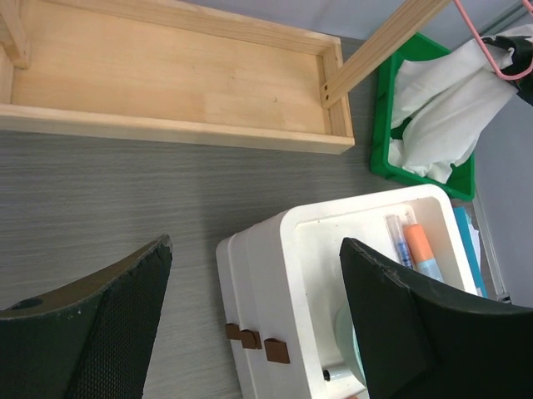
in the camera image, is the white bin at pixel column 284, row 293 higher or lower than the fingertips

In the camera image, the white bin at pixel column 284, row 293 appears lower than the fingertips.

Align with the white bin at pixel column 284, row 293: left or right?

Going by the photo, right.

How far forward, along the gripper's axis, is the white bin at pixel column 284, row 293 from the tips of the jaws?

4.9 centimeters or so.

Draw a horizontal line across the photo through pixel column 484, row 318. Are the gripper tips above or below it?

The gripper tips appear above pixel column 484, row 318 in the photo.

